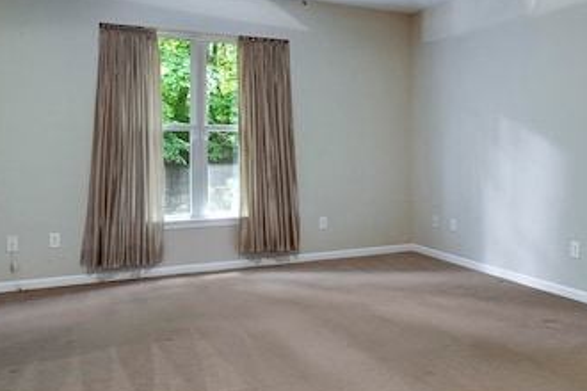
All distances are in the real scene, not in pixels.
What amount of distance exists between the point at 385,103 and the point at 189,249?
2.62 meters

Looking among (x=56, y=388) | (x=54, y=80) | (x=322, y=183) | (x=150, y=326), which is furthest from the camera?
(x=322, y=183)

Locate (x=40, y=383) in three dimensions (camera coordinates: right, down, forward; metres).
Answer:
(-1.27, 0.93, 3.02)

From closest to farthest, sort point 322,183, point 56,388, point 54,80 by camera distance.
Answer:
point 56,388 → point 54,80 → point 322,183

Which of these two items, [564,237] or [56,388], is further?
[564,237]

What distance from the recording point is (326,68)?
5723mm

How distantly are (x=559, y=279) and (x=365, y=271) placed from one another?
5.76 feet

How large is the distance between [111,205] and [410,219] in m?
3.21

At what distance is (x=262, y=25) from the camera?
543 cm

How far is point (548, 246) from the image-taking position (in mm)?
4395

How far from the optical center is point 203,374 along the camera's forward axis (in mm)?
3049

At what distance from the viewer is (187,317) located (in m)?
4.04

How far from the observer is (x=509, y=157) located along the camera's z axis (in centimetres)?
474

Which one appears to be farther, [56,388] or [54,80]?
[54,80]

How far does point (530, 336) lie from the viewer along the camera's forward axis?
11.1 ft

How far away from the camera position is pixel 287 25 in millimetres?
5520

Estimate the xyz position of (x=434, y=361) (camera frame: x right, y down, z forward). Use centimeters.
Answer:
(80, 92, 309)

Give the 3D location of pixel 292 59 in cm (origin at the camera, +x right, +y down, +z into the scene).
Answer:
(0, -142, 557)

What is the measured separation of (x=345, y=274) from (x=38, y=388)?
2.84 metres

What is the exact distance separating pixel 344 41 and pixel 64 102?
2.80m

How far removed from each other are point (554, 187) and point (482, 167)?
881mm

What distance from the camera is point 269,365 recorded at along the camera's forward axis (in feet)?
10.3
